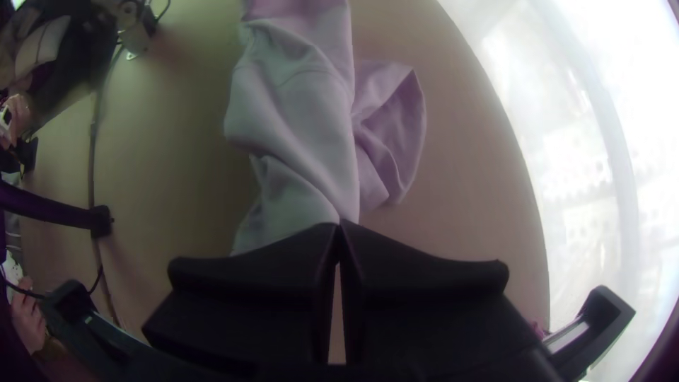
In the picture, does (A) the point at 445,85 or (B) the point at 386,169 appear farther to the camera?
(A) the point at 445,85

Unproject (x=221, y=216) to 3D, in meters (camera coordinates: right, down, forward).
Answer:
(-0.143, 0.065, 0.265)

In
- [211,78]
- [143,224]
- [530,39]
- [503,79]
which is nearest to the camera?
[143,224]

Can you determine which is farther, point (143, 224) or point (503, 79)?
point (503, 79)

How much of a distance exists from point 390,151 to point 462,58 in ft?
1.022

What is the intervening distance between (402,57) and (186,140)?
0.367 m

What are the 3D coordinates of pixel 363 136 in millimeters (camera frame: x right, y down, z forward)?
(27, -29, 277)

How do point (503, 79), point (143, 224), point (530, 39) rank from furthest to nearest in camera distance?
point (503, 79) → point (530, 39) → point (143, 224)

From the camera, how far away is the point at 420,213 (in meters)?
0.312

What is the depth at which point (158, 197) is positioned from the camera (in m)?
0.253

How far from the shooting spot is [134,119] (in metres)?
0.272

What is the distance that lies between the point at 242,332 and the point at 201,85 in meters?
0.365

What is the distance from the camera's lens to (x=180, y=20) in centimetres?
33.8

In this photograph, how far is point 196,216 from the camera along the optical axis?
10.15 inches

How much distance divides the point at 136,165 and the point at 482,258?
0.534 metres

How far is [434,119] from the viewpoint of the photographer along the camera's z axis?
36.0 centimetres

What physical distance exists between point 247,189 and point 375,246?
24.7cm

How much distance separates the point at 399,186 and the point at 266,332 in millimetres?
275

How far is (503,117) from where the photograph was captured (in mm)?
401

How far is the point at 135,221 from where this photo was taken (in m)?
0.236

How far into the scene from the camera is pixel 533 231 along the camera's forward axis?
0.342 metres

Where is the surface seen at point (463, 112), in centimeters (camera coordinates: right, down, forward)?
(21.5, -8.6, 37.9)

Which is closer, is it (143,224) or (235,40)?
(143,224)
